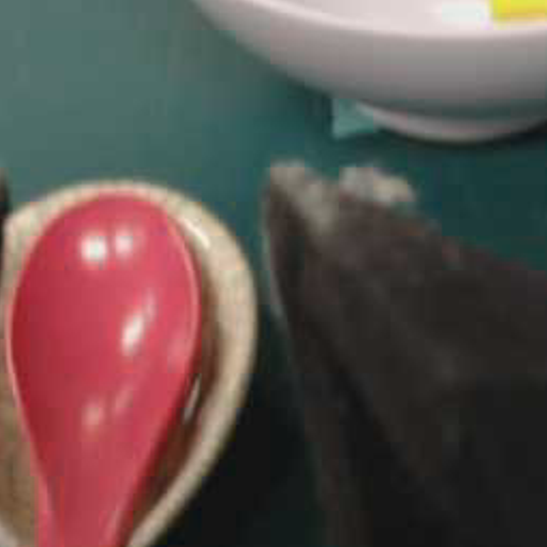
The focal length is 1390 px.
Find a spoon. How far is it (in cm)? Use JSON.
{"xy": [104, 331], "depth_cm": 27.0}
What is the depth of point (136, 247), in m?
0.28
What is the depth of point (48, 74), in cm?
37.4
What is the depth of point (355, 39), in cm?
26.9
